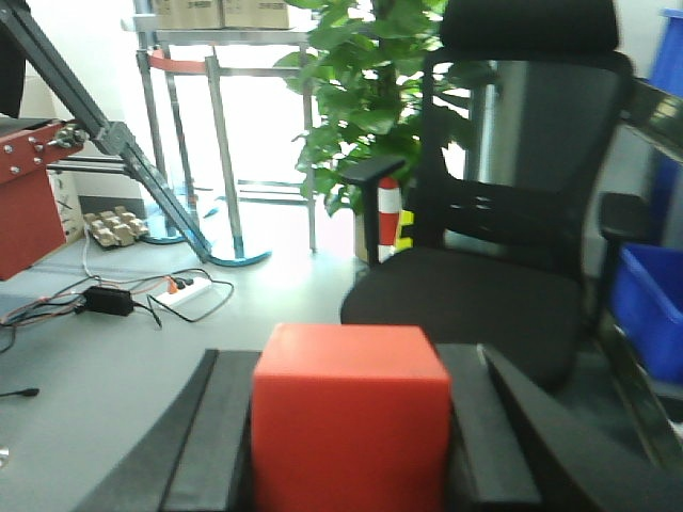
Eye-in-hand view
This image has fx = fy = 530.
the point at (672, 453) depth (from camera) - 0.9 meters
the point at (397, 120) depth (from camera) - 1.7 meters
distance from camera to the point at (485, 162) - 1.3 meters
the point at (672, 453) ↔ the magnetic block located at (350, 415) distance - 1.0 meters
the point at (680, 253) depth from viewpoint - 1.2 meters
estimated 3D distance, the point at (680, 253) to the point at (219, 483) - 1.4 meters
